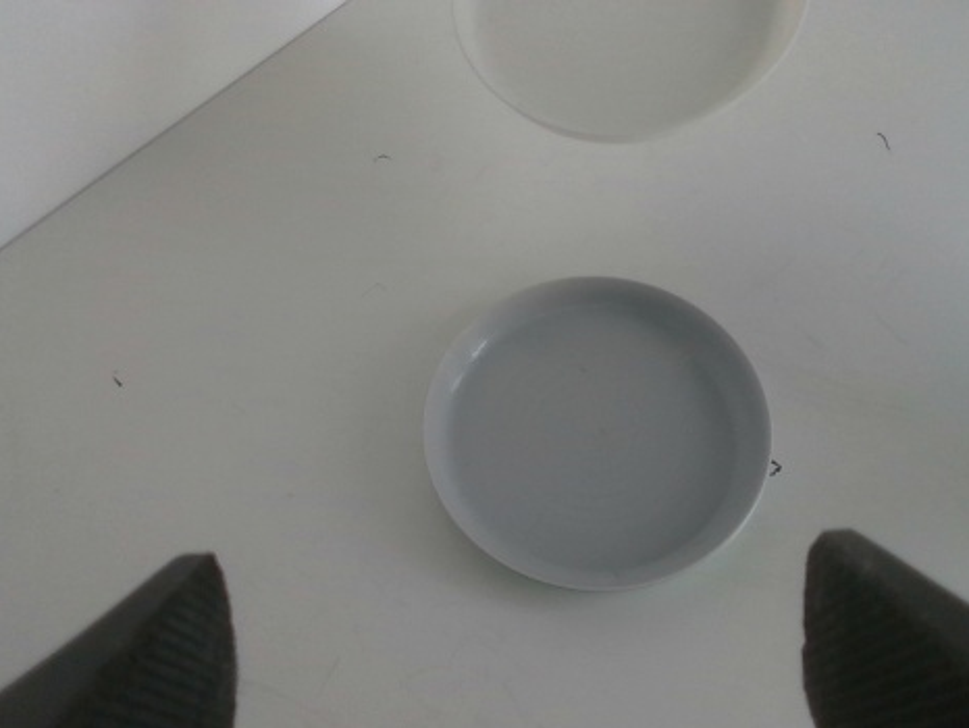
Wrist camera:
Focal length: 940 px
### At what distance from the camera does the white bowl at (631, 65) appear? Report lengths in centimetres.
52.5 cm

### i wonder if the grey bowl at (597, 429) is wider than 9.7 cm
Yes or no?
Yes

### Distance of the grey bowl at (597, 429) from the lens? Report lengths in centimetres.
52.3 cm

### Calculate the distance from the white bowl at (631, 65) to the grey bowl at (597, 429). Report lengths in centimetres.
20.3 cm

